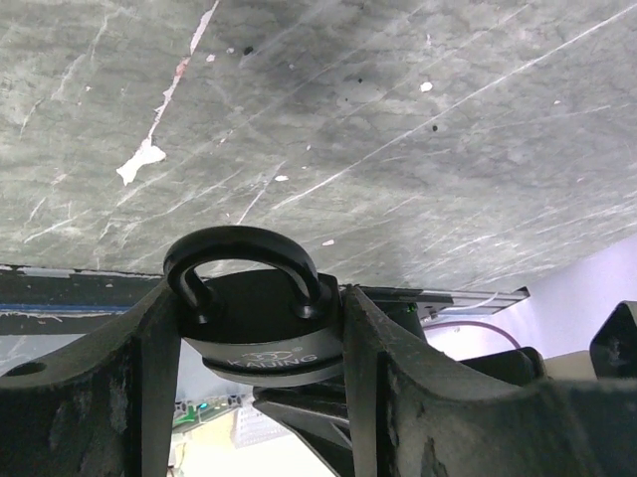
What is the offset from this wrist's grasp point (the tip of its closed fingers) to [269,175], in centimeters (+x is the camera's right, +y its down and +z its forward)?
(-1.2, -5.6, 10.7)

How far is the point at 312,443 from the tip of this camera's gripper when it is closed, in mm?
109

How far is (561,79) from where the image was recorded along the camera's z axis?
0.824 ft

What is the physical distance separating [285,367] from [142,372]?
0.210ft

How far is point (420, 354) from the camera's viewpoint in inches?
3.48

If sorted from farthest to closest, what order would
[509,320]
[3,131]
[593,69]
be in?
[509,320] > [593,69] > [3,131]

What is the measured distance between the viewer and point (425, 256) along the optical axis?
0.44m

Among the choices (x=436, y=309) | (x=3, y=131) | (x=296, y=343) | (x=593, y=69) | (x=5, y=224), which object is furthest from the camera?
(x=436, y=309)

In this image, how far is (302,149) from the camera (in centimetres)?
24.4

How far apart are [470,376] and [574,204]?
411 mm

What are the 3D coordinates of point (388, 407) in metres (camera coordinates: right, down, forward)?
(0.013, 0.032, 0.083)

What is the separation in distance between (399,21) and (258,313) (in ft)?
0.45

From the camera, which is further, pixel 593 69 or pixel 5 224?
pixel 593 69

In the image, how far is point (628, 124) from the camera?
0.32 m

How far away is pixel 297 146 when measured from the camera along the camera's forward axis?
0.789ft

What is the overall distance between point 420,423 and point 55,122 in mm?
192

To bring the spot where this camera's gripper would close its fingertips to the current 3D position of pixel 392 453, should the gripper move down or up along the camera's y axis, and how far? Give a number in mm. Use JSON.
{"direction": "down", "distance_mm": 21}

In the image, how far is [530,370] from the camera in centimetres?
19.5

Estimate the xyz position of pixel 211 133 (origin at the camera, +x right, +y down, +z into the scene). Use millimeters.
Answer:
(-54, -53, 213)

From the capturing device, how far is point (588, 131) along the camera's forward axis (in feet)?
1.02

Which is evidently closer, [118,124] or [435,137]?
[118,124]

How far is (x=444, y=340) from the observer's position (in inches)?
32.50

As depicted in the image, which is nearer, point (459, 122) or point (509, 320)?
point (459, 122)

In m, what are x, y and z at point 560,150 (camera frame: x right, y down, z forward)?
(0.175, -0.064, 0.324)

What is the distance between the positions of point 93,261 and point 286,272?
0.23 m

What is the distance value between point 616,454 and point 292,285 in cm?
9.7

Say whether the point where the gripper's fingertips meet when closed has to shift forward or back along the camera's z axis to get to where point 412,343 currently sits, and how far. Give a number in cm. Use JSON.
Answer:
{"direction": "back", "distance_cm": 5.3}
